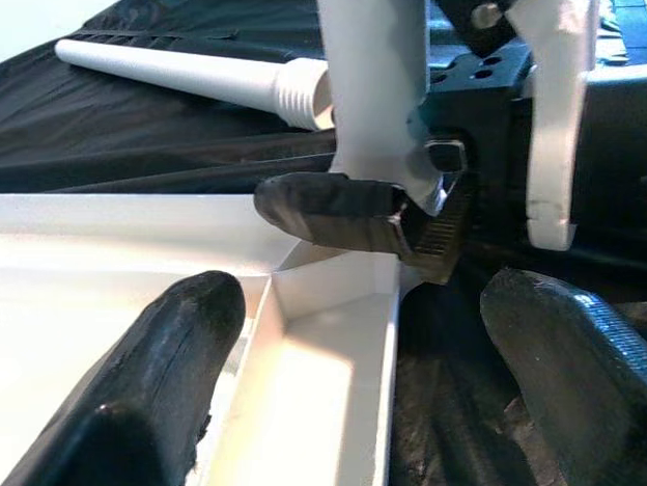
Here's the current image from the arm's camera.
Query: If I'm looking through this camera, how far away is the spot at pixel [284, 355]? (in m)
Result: About 0.164 m.
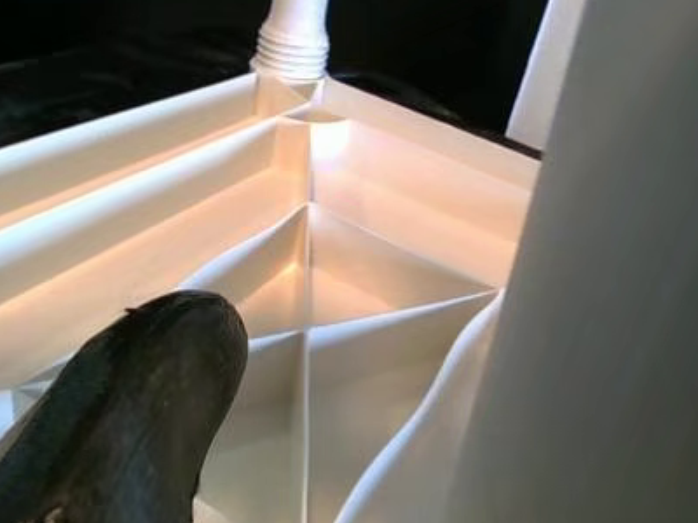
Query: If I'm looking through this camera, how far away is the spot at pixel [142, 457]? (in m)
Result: About 0.071 m.
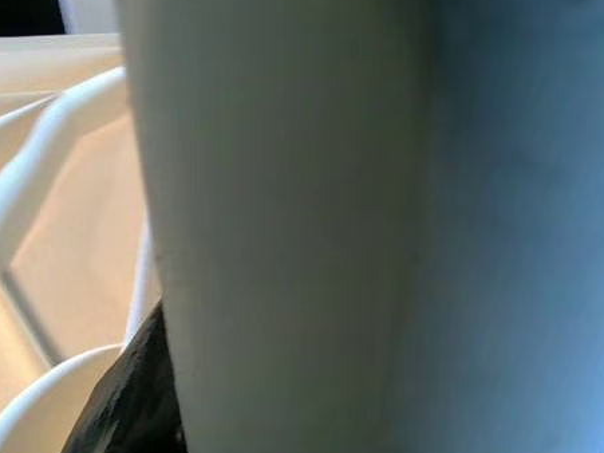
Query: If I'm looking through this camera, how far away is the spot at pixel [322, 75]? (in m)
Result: About 0.042 m.
